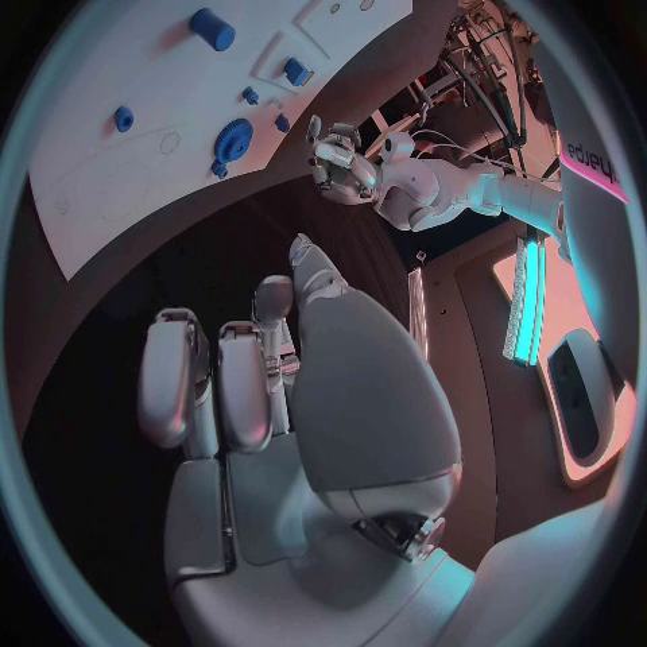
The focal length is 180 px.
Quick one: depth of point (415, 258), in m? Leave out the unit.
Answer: 3.074
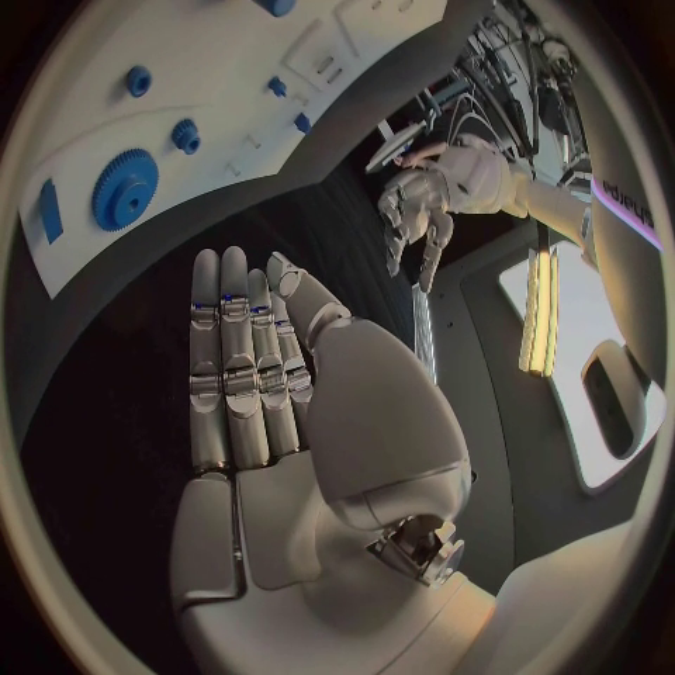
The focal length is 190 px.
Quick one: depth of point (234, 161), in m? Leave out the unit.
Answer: 0.189
